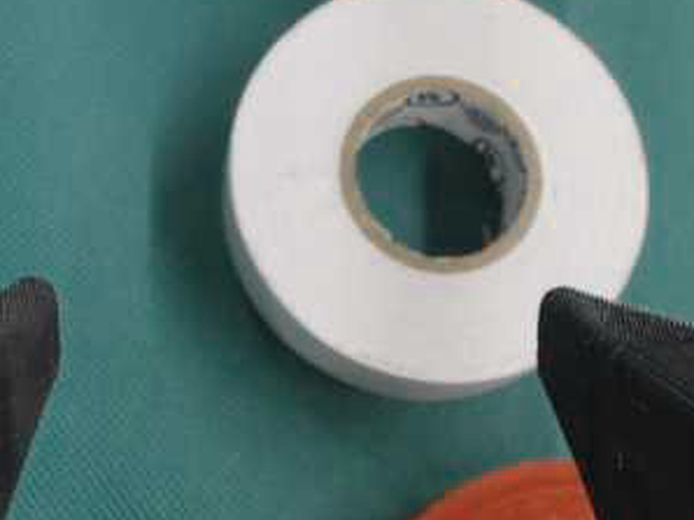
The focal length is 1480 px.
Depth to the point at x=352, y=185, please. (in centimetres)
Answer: 26.3 centimetres
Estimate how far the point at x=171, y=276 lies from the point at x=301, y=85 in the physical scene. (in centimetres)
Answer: 4.2 centimetres
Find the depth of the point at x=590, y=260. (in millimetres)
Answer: 266 millimetres
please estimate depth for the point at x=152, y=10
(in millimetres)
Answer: 283 millimetres
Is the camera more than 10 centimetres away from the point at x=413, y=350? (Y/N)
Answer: Y
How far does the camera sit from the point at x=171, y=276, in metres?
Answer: 0.270 metres
